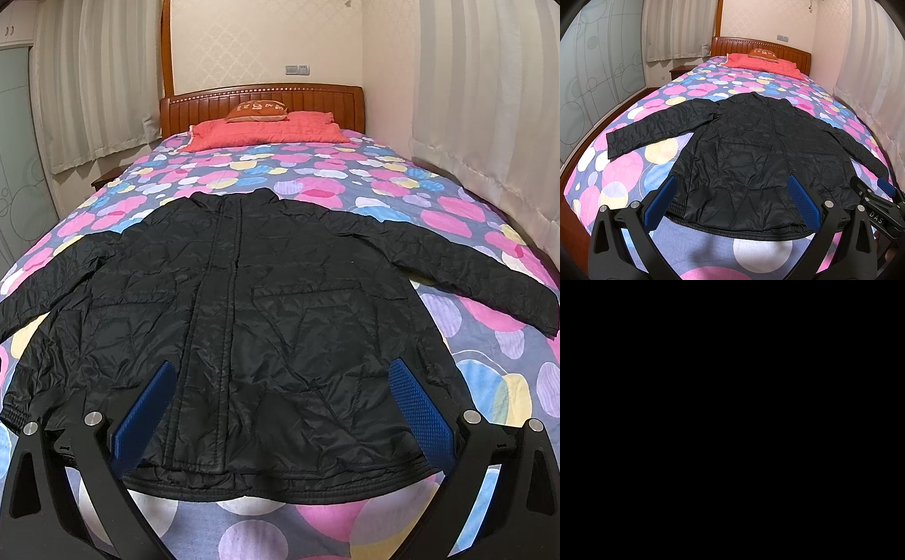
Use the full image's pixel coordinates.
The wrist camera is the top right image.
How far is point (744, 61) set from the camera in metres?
1.33

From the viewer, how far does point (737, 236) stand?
0.18m

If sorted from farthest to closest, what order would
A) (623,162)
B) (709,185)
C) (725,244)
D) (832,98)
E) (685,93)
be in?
(832,98)
(685,93)
(623,162)
(709,185)
(725,244)

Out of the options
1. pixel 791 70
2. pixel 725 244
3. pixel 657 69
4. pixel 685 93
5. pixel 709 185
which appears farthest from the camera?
pixel 657 69

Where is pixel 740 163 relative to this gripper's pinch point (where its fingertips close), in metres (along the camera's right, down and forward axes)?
(0.018, 0.020, 0.159)

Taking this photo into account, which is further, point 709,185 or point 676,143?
point 676,143

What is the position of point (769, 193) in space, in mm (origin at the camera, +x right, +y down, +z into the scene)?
(70, 106, 235)

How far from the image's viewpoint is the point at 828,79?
41.17 inches

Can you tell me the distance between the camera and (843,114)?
680 millimetres

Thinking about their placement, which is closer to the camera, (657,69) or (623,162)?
(623,162)

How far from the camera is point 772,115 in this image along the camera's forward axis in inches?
18.78

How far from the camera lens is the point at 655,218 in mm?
64

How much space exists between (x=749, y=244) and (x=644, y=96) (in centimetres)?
263.7

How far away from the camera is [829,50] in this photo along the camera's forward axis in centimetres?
91.3

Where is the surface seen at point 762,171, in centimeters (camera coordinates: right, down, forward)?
(6.3, 7.1, 27.8)

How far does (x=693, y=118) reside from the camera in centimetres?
40.9

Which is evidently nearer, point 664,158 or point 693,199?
point 693,199

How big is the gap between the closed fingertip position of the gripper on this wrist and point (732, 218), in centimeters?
12.0

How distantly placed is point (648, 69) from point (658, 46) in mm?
546

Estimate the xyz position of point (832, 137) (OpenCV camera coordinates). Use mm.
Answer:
(376, -6, 397)

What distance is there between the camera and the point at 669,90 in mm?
687

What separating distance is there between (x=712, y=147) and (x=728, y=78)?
0.78 m

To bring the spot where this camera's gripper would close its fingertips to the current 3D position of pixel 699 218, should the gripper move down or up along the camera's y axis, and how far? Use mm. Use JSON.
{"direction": "down", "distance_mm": 100}

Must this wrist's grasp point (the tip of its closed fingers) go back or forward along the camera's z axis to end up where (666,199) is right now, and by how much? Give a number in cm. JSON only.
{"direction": "back", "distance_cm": 4.7}

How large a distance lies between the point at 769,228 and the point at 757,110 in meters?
0.41

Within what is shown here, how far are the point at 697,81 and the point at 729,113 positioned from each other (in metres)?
0.57

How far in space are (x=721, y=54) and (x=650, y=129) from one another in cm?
174.1
